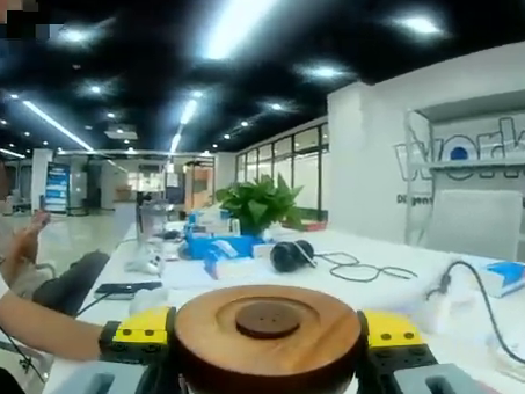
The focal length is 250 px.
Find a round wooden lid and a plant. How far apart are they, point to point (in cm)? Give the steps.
Round wooden lid: at (268, 352), depth ≈ 6.9 cm
Plant: at (260, 204), depth ≈ 90.8 cm
Gap across the image ≈ 5.7 cm
Depth gap = 90.8 - 6.9 = 83.9 cm
Straight-line distance = √(gap across the image² + depth gap²) = √(5.7² + 83.9²) = 84.1 cm
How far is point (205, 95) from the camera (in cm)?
376.2
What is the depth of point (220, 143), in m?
5.497
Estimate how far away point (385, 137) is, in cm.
292.3
